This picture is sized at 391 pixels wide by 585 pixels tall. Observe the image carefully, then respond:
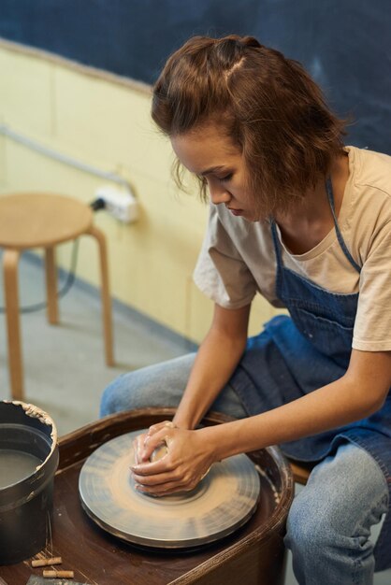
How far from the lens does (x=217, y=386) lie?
153 centimetres

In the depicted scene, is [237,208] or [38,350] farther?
[38,350]

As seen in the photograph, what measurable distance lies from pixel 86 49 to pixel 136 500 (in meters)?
1.59

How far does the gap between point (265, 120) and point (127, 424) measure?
65 cm

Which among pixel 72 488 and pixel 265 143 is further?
pixel 72 488

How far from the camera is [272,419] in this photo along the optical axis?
52.9 inches

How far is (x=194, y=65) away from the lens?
3.98 feet

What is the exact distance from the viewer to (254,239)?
1.47 metres

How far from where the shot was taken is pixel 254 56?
1.22m

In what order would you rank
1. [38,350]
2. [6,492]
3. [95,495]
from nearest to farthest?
1. [6,492]
2. [95,495]
3. [38,350]

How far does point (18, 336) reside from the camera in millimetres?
2250

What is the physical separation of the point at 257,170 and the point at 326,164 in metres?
0.14

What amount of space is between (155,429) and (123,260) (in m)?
1.42

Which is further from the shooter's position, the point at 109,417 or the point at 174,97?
the point at 109,417

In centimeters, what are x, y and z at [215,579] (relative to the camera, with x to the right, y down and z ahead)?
(3, 43, 118)

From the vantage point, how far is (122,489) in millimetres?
1370

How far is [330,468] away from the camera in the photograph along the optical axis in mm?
1334

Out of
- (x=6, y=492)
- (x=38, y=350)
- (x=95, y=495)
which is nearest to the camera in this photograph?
(x=6, y=492)

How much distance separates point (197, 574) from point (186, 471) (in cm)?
20

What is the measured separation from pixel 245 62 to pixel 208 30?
89cm

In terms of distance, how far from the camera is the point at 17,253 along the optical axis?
220 centimetres

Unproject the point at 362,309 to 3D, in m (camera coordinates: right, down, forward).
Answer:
(0.27, 0.03, 1.30)

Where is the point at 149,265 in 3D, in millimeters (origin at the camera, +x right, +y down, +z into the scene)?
(-153, -88, 2627)
